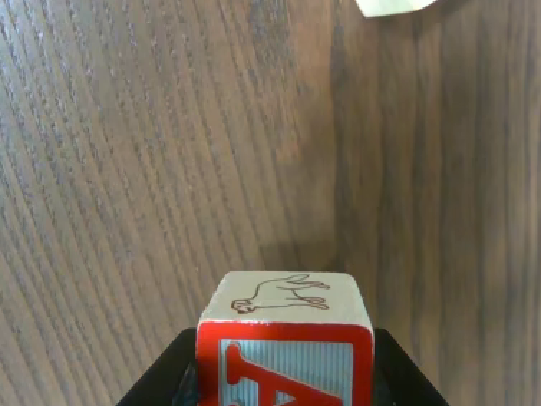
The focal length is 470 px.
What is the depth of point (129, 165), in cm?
12.0
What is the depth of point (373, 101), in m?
0.135
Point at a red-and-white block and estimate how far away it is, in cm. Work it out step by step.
Location: (283, 334)
Endpoints: (197, 359), (372, 359)
Apparent size = 372 - 197 = 175 px
True size ≈ 2.9 cm
Distance = focal length × true size / apparent size = 470 × 2.9 / 175 = 7.8 cm
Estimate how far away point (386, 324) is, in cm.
15.9
